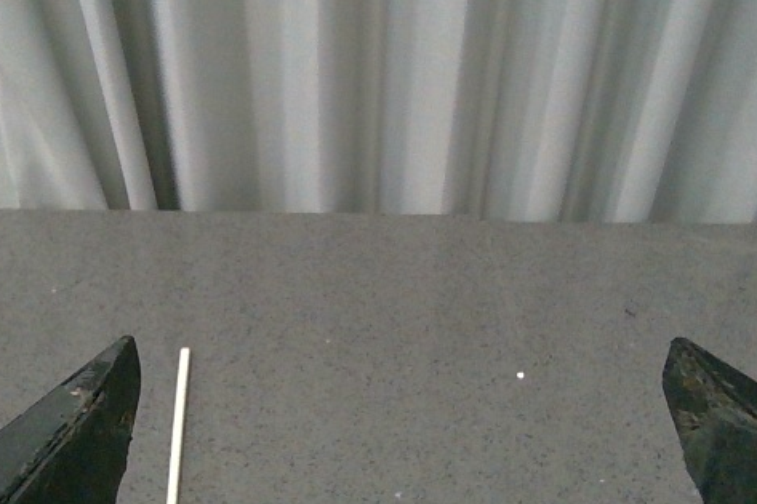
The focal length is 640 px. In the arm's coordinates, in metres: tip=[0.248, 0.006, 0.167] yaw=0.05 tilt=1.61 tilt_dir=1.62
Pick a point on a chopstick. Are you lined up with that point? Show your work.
Chopstick: at (173, 461)
Where the gripper would land if lowered vertically: below the image
Offset right in the image ≈ -0.118 m
Offset up in the image ≈ 0.208 m
Image right, in the arm's axes = (cos(yaw), sin(yaw)) = (cos(0.05), sin(0.05)) = (0.999, 0.050)
Image up, in the arm's axes = (-sin(yaw), cos(yaw)) = (-0.050, 0.999)
Move = offset right × image right + offset up × image up = -0.118 × (0.999, 0.050) + 0.208 × (-0.050, 0.999) = (-0.128, 0.202) m
New position = tip + move = (0.248, 0.006) + (-0.128, 0.202) = (0.120, 0.208) m
Length of the move = √((-0.128)² + 0.202²) = 0.239 m
Lined up (within 0.02 m)? 0.239 ≥ 0.02, so no
